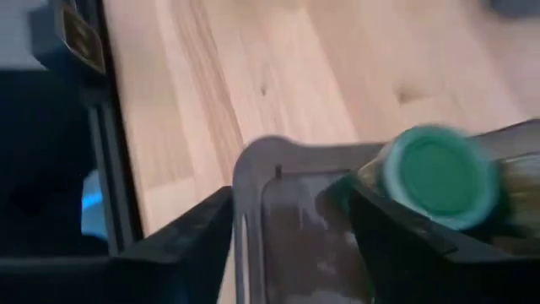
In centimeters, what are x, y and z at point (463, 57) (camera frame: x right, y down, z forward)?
(18.0, -8.7, 25.2)

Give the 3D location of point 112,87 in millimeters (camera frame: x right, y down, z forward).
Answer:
(-142, -59, 250)

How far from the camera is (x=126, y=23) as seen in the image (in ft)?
0.881

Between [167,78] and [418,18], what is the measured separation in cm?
24.6

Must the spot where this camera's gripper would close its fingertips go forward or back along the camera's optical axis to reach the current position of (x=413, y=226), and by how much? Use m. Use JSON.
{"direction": "back", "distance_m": 0.037}

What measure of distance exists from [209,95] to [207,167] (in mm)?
65

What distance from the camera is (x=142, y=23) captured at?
0.879 ft

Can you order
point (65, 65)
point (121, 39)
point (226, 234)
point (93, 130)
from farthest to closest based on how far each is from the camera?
point (121, 39), point (93, 130), point (65, 65), point (226, 234)

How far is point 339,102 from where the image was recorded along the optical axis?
0.243 metres

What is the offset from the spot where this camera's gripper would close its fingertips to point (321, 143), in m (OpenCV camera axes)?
(0.034, -0.025, 0.124)

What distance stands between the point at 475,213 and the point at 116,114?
263 millimetres

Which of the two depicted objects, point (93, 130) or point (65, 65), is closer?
point (65, 65)

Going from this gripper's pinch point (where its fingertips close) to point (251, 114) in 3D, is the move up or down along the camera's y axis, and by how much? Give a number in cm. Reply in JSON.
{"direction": "up", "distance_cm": 5.1}

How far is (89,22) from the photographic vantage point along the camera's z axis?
26.3cm

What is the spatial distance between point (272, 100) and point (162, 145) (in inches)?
4.03

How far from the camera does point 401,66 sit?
0.823ft

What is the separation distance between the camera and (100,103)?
24.0 cm

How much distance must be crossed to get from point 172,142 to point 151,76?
2.69 inches

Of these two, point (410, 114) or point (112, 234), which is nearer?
point (112, 234)

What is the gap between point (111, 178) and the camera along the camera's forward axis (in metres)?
0.226

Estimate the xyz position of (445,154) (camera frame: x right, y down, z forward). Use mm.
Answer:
(74, 1, 115)

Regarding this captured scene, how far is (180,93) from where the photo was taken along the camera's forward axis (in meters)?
0.248

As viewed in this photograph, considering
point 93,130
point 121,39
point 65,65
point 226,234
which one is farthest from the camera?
point 121,39

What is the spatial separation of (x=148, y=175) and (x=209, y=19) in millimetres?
159

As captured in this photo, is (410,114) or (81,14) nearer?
(410,114)

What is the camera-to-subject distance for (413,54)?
0.833 feet

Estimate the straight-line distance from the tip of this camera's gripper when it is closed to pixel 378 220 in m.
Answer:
0.032
